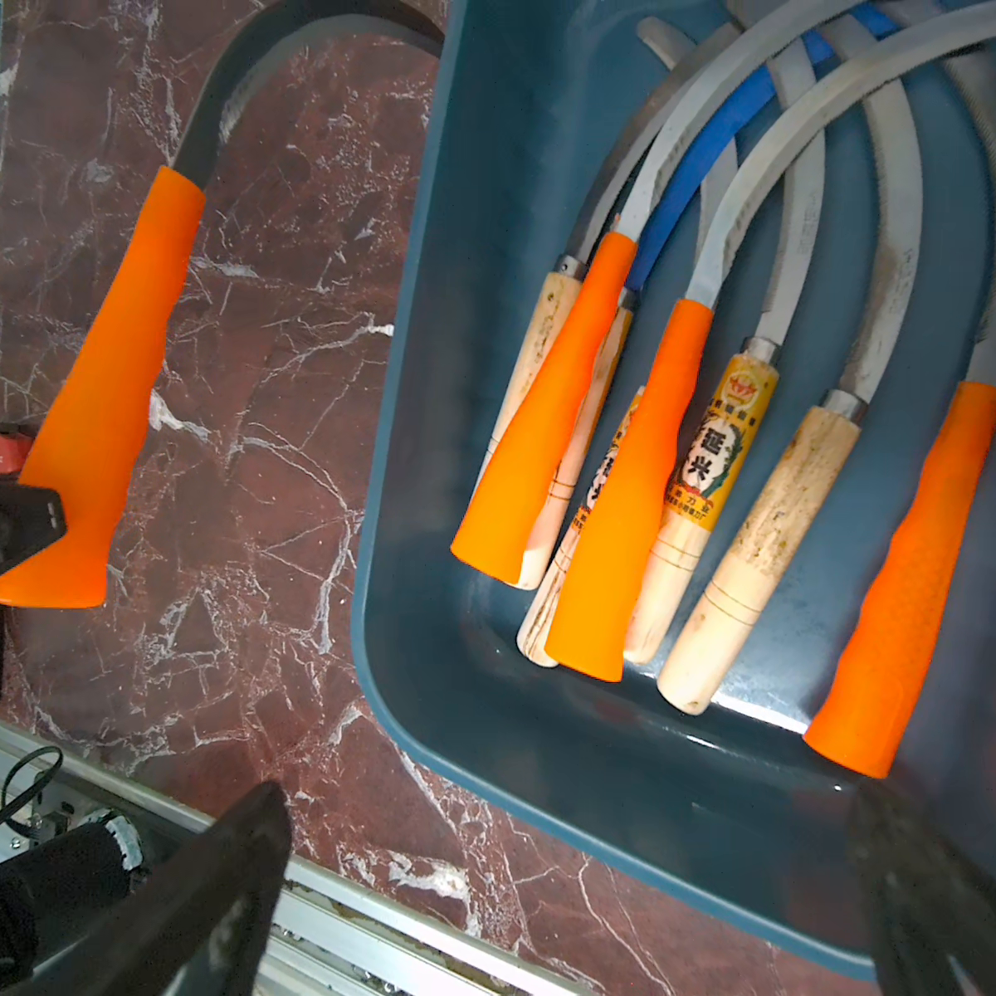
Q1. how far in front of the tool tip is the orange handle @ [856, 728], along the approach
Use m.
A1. About 0.092 m.

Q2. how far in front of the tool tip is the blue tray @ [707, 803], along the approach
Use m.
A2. About 0.087 m.

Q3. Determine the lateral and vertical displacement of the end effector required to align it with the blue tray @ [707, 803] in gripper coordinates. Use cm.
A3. 5.7 cm to the right, 11.7 cm down.

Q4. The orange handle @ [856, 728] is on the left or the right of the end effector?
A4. Right.

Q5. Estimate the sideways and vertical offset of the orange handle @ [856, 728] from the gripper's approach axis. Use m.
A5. 0.111 m to the right, 0.084 m down.

